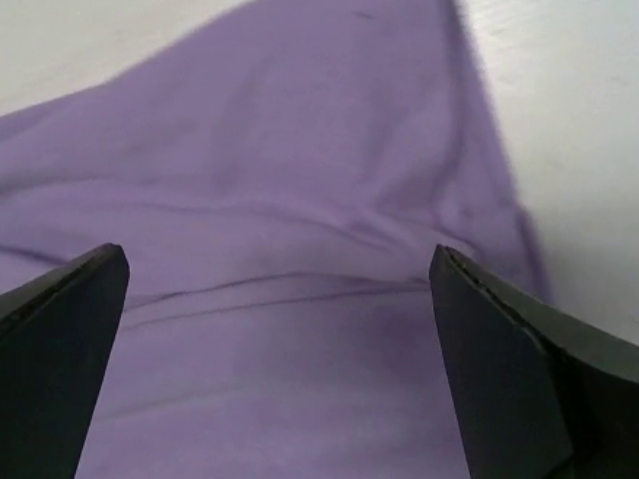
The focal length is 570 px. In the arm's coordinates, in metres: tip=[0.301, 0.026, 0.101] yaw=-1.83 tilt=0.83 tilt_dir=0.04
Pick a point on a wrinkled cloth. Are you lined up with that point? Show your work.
Wrinkled cloth: pixel (280, 165)
Where the gripper would land if lowered vertically: (355, 214)
Gap right in the picture ~ -0.033 m
Gap up in the picture ~ 0.019 m
Picture right, in the arm's axes = (cos(yaw), sin(yaw)) = (cos(-1.83), sin(-1.83)) = (-0.256, -0.967)
Picture up, in the arm's axes = (-sin(yaw), cos(yaw)) = (0.967, -0.256)
Move = gap right * picture right + gap up * picture up = -0.033 * (-0.256, -0.967) + 0.019 * (0.967, -0.256) = (0.027, 0.027) m
New position = tip + move = (0.301, 0.026) + (0.027, 0.027) = (0.328, 0.053) m
Length of the move = sqrt(0.027**2 + 0.027**2) = 0.038 m
Lined up (within 0.02 m)? 0.038 >= 0.02, so no
